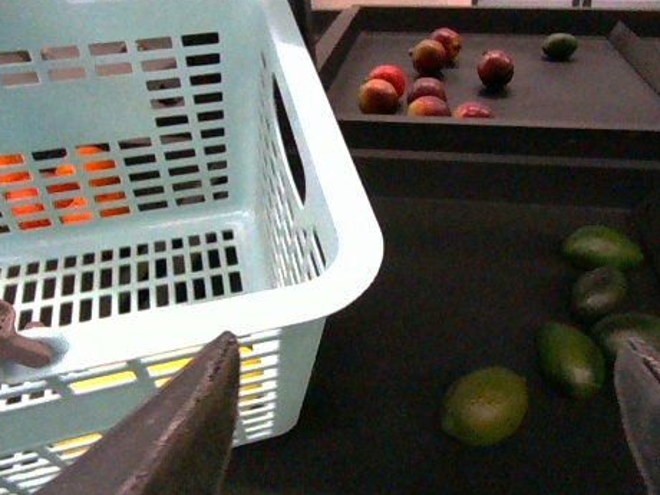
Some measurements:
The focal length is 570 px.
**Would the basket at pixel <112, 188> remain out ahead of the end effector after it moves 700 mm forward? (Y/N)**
N

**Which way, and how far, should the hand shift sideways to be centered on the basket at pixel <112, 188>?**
left: 21.7 cm

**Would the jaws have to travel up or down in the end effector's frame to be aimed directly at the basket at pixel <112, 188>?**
down

